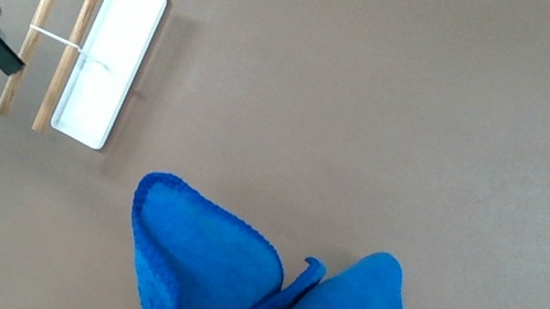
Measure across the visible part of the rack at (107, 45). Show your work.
True size ≈ 15.7 cm
Edges: (29, 23), (137, 70)
Size in pixels = √((137 − 29)² + (70 − 23)²) = 118 px
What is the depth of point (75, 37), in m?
0.64
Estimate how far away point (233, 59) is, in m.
0.65
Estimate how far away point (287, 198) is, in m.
0.59
